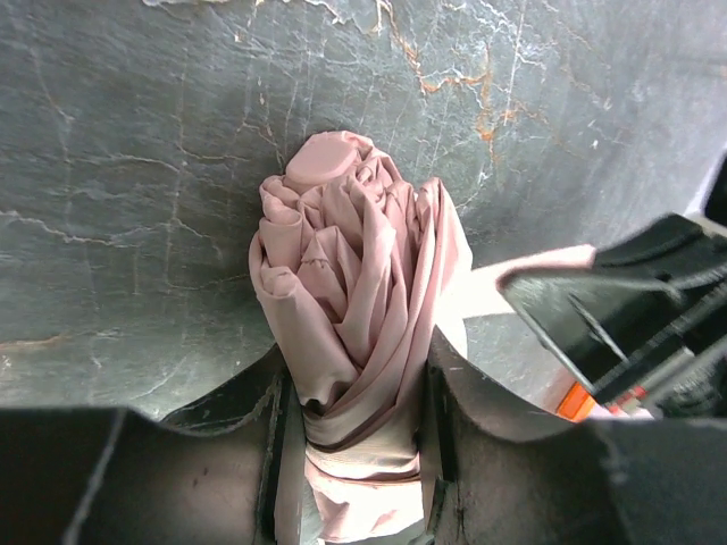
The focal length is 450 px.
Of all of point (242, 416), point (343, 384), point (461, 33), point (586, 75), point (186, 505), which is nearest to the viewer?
point (186, 505)

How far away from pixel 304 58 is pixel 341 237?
0.174 feet

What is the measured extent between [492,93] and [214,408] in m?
0.159

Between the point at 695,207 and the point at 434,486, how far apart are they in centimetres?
80.5

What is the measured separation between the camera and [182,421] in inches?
2.75

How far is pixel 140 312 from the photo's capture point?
0.367ft

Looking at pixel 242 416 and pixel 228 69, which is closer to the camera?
pixel 242 416

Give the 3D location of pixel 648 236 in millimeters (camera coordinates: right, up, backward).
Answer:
(148, 20, -235)

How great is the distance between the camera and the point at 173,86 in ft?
0.310

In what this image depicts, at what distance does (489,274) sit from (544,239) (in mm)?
101

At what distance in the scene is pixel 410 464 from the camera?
0.375 feet

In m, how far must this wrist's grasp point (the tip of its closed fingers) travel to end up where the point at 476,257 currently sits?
0.104

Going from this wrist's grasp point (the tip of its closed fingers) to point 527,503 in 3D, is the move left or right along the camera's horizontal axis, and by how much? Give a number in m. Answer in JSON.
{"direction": "right", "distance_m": 0.020}

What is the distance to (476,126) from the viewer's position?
180 millimetres

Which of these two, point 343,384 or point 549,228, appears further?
point 549,228

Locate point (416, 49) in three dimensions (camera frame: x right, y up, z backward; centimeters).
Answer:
(1.4, 7.1, -13.9)

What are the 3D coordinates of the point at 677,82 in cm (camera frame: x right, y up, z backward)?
(24.3, 15.1, -34.8)

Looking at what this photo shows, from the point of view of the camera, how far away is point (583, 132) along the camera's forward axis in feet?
0.852

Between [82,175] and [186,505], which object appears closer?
[186,505]

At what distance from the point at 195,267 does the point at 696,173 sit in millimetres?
684

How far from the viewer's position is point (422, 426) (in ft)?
0.383

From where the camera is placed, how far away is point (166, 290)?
4.51 inches

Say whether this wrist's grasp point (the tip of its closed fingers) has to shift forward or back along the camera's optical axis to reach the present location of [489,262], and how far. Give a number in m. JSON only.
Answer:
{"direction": "forward", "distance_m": 0.096}

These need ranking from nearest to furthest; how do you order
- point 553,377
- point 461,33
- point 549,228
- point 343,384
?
point 343,384 < point 461,33 < point 549,228 < point 553,377

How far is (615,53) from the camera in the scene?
9.61 inches

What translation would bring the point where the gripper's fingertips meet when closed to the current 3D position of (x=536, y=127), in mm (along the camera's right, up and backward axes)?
(83, 91, -68)

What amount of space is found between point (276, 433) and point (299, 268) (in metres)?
0.034
